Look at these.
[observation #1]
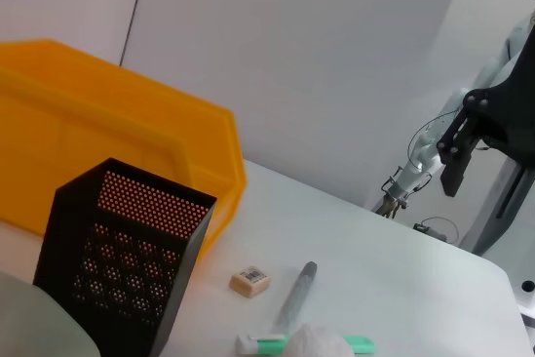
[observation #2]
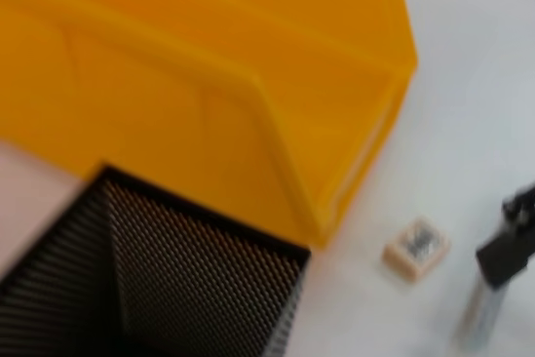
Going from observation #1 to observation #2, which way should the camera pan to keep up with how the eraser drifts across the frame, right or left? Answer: Right
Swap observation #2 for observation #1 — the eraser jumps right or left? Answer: Left
